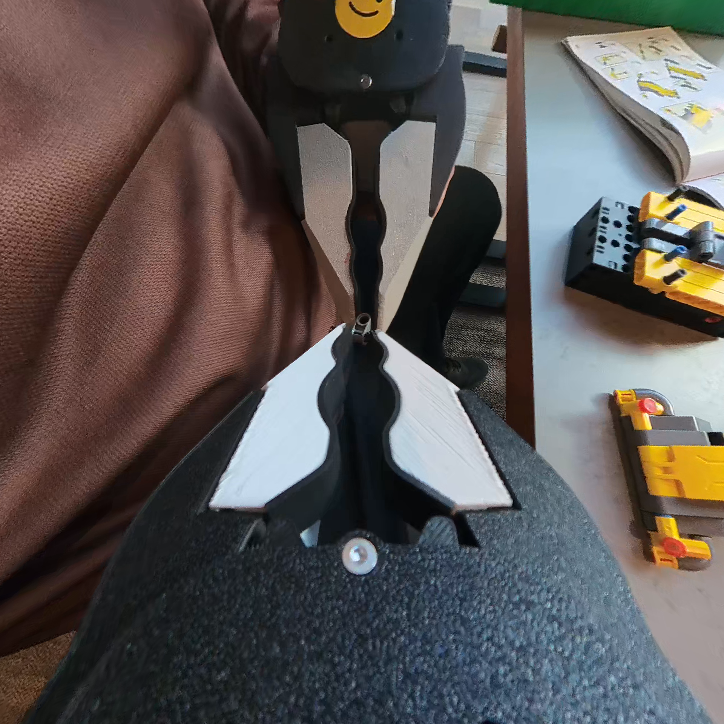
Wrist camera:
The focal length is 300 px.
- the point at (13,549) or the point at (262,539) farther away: point at (13,549)
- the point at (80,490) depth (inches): 3.9
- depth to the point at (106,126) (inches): 4.0
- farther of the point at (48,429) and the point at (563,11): point at (563,11)
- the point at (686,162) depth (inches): 9.1
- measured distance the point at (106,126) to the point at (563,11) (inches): 17.6
